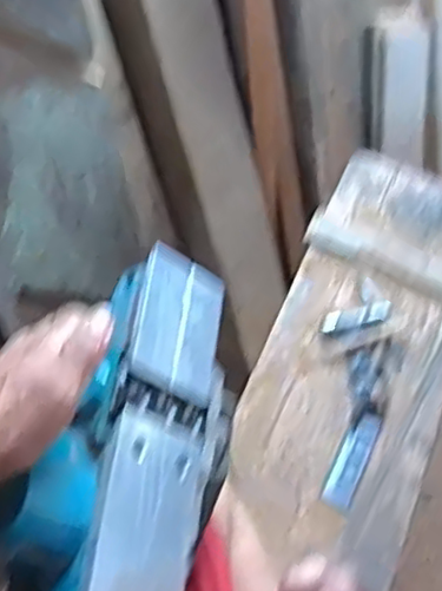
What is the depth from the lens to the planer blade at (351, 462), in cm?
71.1
